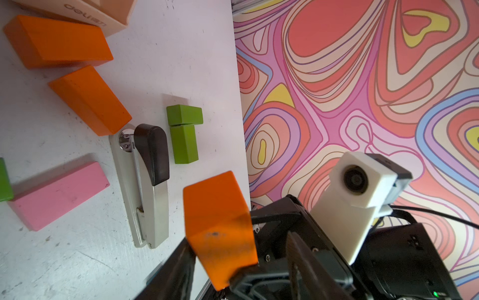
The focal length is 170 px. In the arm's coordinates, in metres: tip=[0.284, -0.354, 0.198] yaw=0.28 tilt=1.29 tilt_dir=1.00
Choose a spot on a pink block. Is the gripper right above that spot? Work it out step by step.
Pink block: at (47, 202)
Going straight down, the gripper lands at: (240, 242)
Error right in the picture ≈ -0.021 m
Error up in the picture ≈ 0.018 m
Picture right, in the arm's axes = (cos(yaw), sin(yaw)) = (cos(0.28), sin(0.28)) = (0.961, 0.276)
Picture up, in the arm's axes = (-sin(yaw), cos(yaw)) = (-0.276, 0.961)
Move = error right × picture right + error up × picture up = -0.021 × (0.961, 0.276) + 0.018 × (-0.276, 0.961) = (-0.025, 0.012) m
Target = tip + move = (0.284, -0.354) + (-0.025, 0.012) = (0.259, -0.342) m
Length of the move = √((-0.025)² + 0.012²) = 0.028 m
Lined up (within 0.02 m)? 0.028 ≥ 0.02, so no
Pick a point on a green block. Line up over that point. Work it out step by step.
Green block: at (183, 115)
Going straight down, the gripper lands at: (240, 242)
Error right in the picture ≈ 0.110 m, ignoring height (the point only appears left of the landing spot because of the viewpoint)
Error up in the picture ≈ 0.138 m
Picture right, in the arm's axes = (cos(yaw), sin(yaw)) = (cos(0.28), sin(0.28)) = (0.961, 0.276)
Picture up, in the arm's axes = (-sin(yaw), cos(yaw)) = (-0.276, 0.961)
Move = error right × picture right + error up × picture up = 0.110 × (0.961, 0.276) + 0.138 × (-0.276, 0.961) = (0.068, 0.163) m
Target = tip + move = (0.284, -0.354) + (0.068, 0.163) = (0.352, -0.191) m
Length of the move = √(0.068² + 0.163²) = 0.177 m
Lined up to begin with (within 0.02 m)? 0.177 ≥ 0.02, so no
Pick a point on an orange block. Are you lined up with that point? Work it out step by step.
Orange block: at (82, 89)
Going straight down, the gripper lands at: (240, 242)
Error right in the picture ≈ -0.020 m
Error up in the picture ≈ 0.112 m
Picture right, in the arm's axes = (cos(yaw), sin(yaw)) = (cos(0.28), sin(0.28)) = (0.961, 0.276)
Picture up, in the arm's axes = (-sin(yaw), cos(yaw)) = (-0.276, 0.961)
Move = error right × picture right + error up × picture up = -0.020 × (0.961, 0.276) + 0.112 × (-0.276, 0.961) = (-0.050, 0.102) m
Target = tip + move = (0.284, -0.354) + (-0.050, 0.102) = (0.234, -0.252) m
Length of the move = √((-0.050)² + 0.102²) = 0.114 m
Lined up (within 0.02 m)? 0.114 ≥ 0.02, so no
